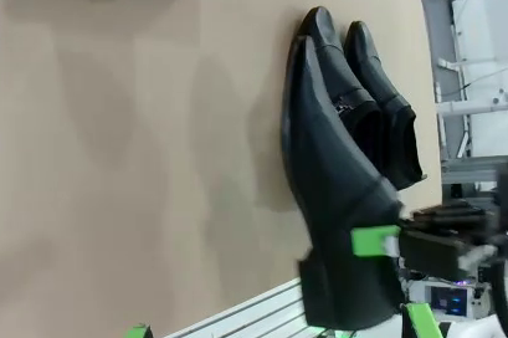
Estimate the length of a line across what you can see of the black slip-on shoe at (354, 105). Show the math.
True size ≈ 21.9 cm
Endpoints: (308, 13), (380, 156)
Size in pixels = √((380 − 308)² + (156 − 13)²) = 160 px
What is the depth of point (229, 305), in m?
0.501
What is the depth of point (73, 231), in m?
0.364
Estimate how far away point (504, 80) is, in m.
3.679
